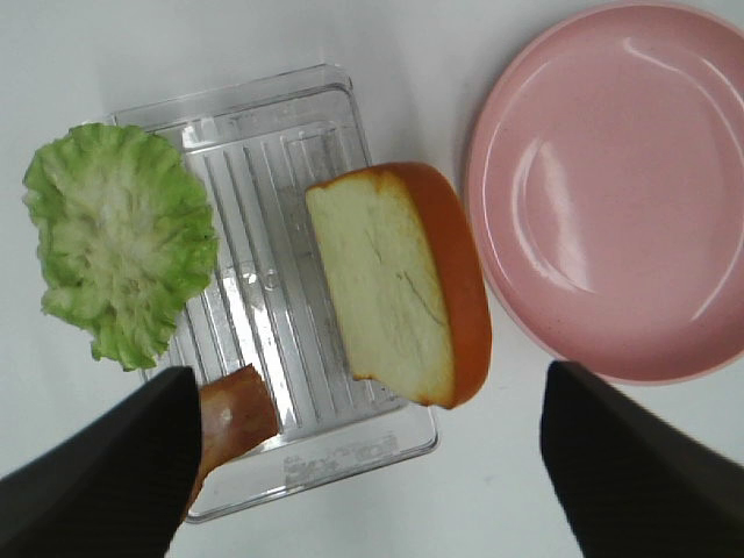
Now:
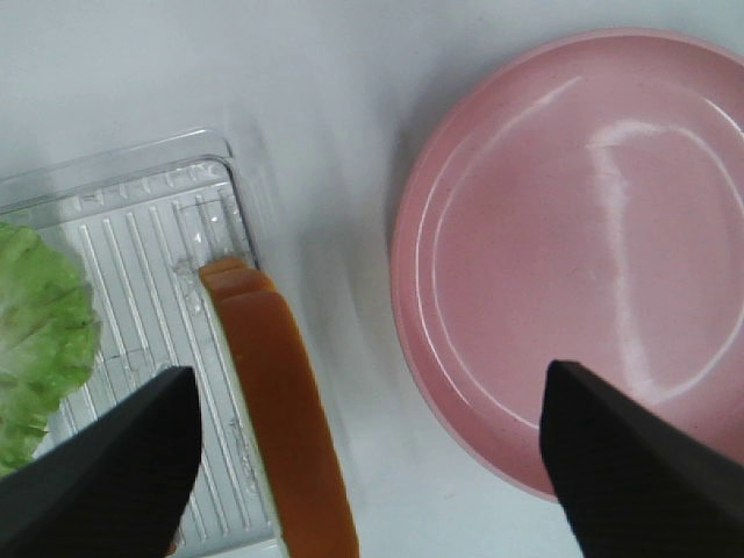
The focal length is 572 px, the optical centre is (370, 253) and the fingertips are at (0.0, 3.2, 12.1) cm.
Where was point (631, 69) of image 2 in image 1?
[650, 34]
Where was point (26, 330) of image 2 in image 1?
[165, 236]
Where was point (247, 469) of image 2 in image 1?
[337, 365]
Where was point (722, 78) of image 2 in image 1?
[718, 43]
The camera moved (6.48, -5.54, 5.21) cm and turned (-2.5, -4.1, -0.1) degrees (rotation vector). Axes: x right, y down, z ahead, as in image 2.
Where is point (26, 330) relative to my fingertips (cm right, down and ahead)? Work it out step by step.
Same point in image 1: (165, 236)
Lens distortion: small
With the camera's turn undone = (165, 236) rotated by (2.5, 4.1, 0.1) degrees = (210, 211)
Parallax in x = 210 - 26 = 184 px
Pixels from centre = 210 - 370 = -160 px
Depth = (focal length * move right - pixels from centre * move ahead) / parallax = (572 * 6.48 - (-160) * 5.21) / 184 = (3706.56 - (-833.6)) / 184 = 4540.16 / 184 = 24.7 cm
Right of the camera: about -14.7 cm
Down from the camera: about 3.3 cm
Offset = (right, down, depth) - fingertips = (-14.7, 3.3, 24.7) - (0.0, 3.2, 12.1) = (-14.7, 0.1, 12.6) cm
Is that point where the fingertips would close? no
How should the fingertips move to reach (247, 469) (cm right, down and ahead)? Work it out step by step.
Same point in image 1: (337, 365)
Lens distortion: small
With the camera's turn undone = (337, 365) rotated by (2.5, 4.1, 0.1) degrees = (378, 339)
Parallax in x = 378 - 247 = 131 px
Pixels from centre = 378 - 370 = 8 px
Depth = (focal length * move right - pixels from centre * move ahead) / parallax = (572 * 6.48 - 8 * 5.21) / 131 = (3706.56 - 41.68) / 131 = 3664.88 / 131 = 28.0 cm
Right of the camera: about -6.0 cm
Down from the camera: about 10.4 cm
Offset = (right, down, depth) - fingertips = (-6.0, 10.4, 28.0) - (0.0, 3.2, 12.1) = (-6.0, 7.2, 15.9) cm
Is that point where the fingertips would close? no
